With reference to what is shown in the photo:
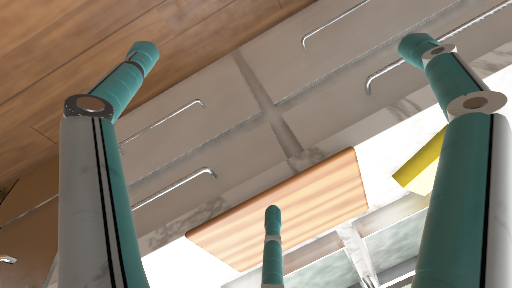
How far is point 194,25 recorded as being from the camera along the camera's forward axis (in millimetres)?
1032

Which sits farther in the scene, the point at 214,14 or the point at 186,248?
the point at 214,14

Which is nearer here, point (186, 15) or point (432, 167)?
point (432, 167)

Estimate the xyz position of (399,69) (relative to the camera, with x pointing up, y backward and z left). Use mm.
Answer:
(172, -541, -332)

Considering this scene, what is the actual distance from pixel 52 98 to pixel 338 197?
1.285 metres

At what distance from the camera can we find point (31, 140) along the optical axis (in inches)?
45.51

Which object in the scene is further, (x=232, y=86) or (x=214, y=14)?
(x=214, y=14)

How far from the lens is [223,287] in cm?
60.0

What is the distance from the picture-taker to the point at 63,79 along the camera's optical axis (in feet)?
3.385

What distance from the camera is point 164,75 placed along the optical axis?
1127 millimetres

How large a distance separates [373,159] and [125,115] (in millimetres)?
1168

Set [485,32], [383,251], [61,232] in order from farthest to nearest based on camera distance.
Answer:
[383,251] → [485,32] → [61,232]

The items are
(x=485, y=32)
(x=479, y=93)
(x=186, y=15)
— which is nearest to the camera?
(x=479, y=93)

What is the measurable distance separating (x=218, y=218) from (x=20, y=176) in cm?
146.2

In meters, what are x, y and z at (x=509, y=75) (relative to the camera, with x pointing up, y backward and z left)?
(0.116, -0.396, -0.428)

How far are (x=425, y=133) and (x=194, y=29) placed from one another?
3.204 feet

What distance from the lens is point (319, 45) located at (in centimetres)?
77.9

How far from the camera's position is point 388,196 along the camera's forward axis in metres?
0.541

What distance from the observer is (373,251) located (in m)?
0.703

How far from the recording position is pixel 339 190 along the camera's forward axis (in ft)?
1.475

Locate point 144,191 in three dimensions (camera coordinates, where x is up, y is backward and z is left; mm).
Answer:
(-133, -656, 312)

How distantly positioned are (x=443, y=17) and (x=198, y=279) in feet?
2.987

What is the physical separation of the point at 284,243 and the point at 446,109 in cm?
49.7
